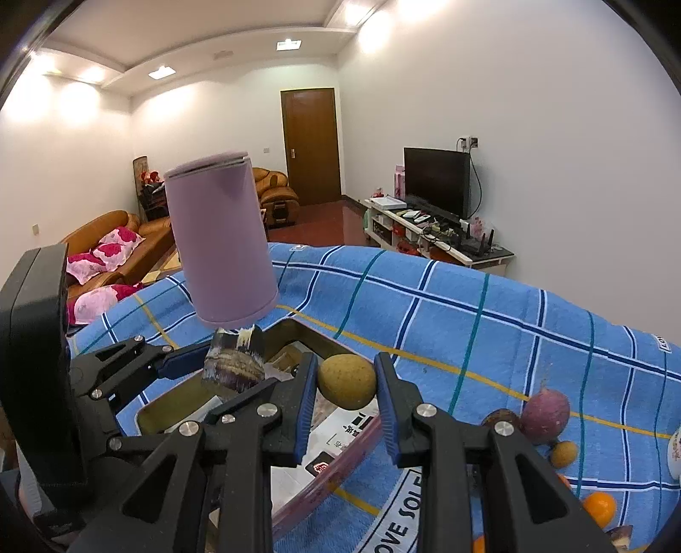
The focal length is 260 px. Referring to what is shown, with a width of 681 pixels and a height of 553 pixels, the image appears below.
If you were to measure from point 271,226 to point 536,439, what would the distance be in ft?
11.295

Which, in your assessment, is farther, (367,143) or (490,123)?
(367,143)

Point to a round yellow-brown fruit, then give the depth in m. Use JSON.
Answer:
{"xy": [347, 381], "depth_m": 0.104}

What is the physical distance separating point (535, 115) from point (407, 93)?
4.571 ft

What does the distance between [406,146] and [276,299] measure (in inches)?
92.13

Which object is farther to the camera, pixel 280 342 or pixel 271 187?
pixel 271 187

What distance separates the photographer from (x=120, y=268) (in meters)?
1.650

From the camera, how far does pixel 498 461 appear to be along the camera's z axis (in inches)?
2.10

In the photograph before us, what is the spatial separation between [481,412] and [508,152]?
1.522 m

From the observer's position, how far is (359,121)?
298.1 centimetres

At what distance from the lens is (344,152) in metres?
3.829

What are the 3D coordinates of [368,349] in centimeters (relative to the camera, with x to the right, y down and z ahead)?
(2.8, 6.3, 29.3)

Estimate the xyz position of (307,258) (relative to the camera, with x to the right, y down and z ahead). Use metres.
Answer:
(-0.058, -0.055, 0.414)

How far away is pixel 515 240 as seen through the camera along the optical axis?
1.266 meters

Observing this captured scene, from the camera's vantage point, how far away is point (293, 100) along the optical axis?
10.837 ft

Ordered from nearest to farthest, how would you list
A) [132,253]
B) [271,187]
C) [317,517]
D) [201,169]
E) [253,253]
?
[317,517]
[201,169]
[253,253]
[132,253]
[271,187]

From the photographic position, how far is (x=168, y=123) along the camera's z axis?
2.792 metres

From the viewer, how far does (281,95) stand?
3.208m
